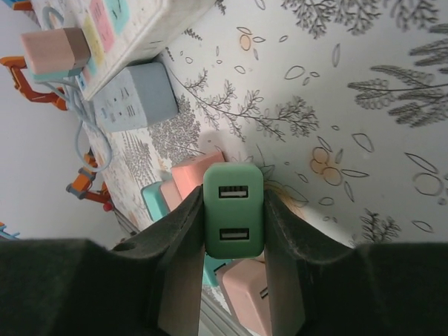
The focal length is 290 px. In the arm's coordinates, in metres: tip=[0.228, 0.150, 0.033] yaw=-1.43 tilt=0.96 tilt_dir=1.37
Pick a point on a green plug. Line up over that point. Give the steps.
Green plug: at (234, 232)
Spot straight below the gripper: (267, 178)
Error right in the image ~ 0.023 m, ignoring height (the point only appears left of the landing spot because of the viewpoint)
Error up in the image ~ 0.003 m
Image right, in the arm's axes = (cos(yaw), sin(yaw)) = (cos(-1.43), sin(-1.43)) = (0.140, -0.990)
Image up, in the arm's axes = (-sin(yaw), cos(yaw)) = (0.990, 0.140)
Move = error right * image right + error up * image up = 0.023 * (0.140, -0.990) + 0.003 * (0.990, 0.140) = (0.006, -0.022) m
Goal = tip + move = (0.228, 0.150) + (0.006, -0.022) = (0.234, 0.128) m
Distance to move = sqrt(0.006**2 + (-0.022)**2) = 0.023 m
Lined up before the move (within 0.02 m)? 0.023 >= 0.02, so no
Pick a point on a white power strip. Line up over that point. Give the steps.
White power strip: at (174, 2)
Spot straight below the gripper: (267, 178)
Error right in the image ~ -0.032 m
Error up in the image ~ 0.085 m
Image right, in the arm's axes = (cos(yaw), sin(yaw)) = (cos(-1.43), sin(-1.43)) = (0.140, -0.990)
Image up, in the arm's axes = (-sin(yaw), cos(yaw)) = (0.990, 0.140)
Move = error right * image right + error up * image up = -0.032 * (0.140, -0.990) + 0.085 * (0.990, 0.140) = (0.080, 0.044) m
Goal = tip + move = (0.228, 0.150) + (0.080, 0.044) = (0.308, 0.194) m
Distance to move = sqrt(0.080**2 + 0.044**2) = 0.091 m
Lined up before the move (within 0.02 m)? 0.091 >= 0.02, so no
